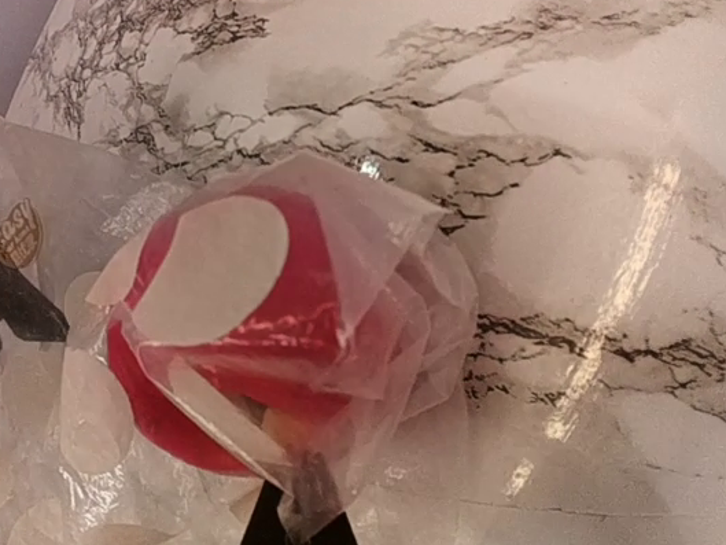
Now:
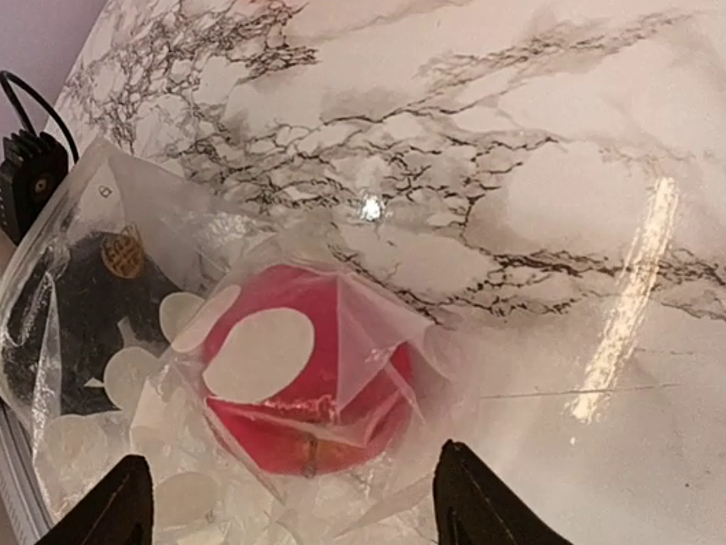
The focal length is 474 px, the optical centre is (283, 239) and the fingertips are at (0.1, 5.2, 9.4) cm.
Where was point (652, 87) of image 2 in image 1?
[705, 86]
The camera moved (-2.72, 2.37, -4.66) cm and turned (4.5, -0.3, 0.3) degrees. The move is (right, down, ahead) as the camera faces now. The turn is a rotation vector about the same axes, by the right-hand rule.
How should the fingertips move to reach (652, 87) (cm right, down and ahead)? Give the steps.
Same point in image 1: (705, 86)
Lens distortion: significant, but it mostly cancels in the depth
With the camera's turn undone = (705, 86) rotated by (-4.5, 0.3, -0.3) degrees = (699, 123)
Disparity in x = 699 - 652 = 47 px
Pixels from centre = 699 - 283 = 416 px
Depth = (focal length * move right - pixels from centre * move ahead) / disparity = (474 * (-2.72) - 416 * (-4.66)) / 47 = (-1289.28 - (-1938.56)) / 47 = 649.28 / 47 = 13.8 cm
Right of the camera ≈ 14.3 cm
Down from the camera ≈ -5.9 cm
From the fingertips = (right, down, depth) - fingertips = (14.3, -5.9, 13.8) - (0.1, 5.2, 9.4) = (14.2, -11.1, 4.4) cm
Between the fingers? no
